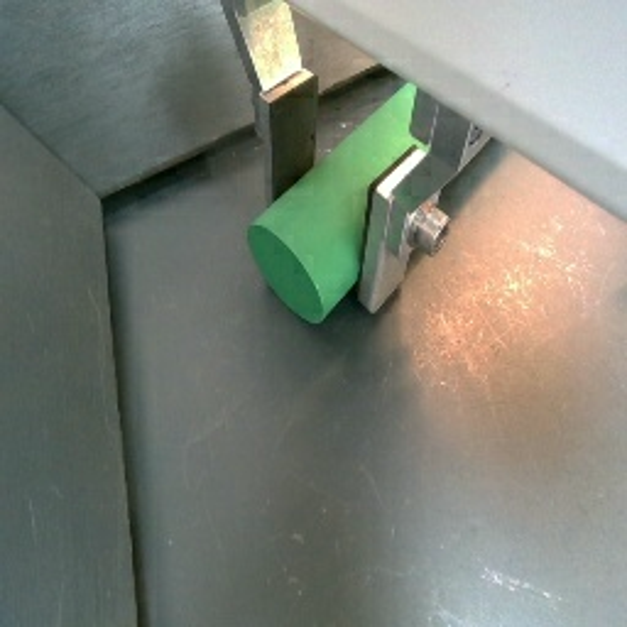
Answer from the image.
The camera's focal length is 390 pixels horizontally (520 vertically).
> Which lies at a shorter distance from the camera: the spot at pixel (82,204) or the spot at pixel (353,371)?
The spot at pixel (353,371)
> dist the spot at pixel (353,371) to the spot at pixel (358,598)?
Roughly 5.3 centimeters
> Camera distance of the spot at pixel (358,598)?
Roughly 10.0 centimeters
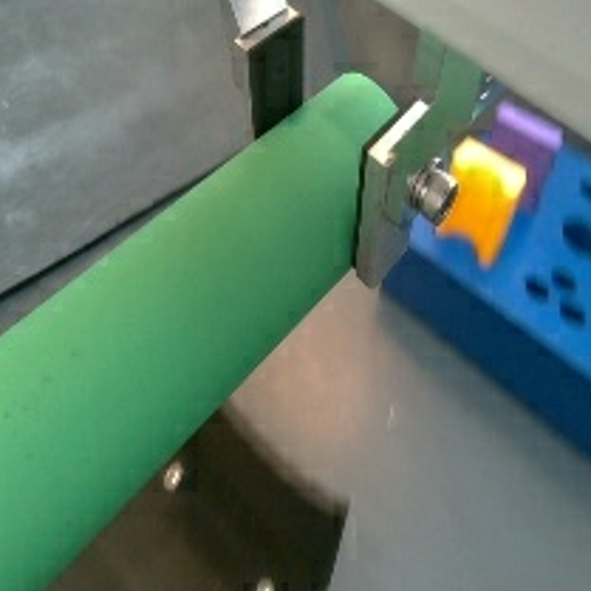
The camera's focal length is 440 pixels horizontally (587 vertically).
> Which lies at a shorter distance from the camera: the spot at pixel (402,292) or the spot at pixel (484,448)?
The spot at pixel (484,448)
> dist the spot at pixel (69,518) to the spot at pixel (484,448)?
Roughly 28.0 centimeters
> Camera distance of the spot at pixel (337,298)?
Roughly 37.9 centimeters
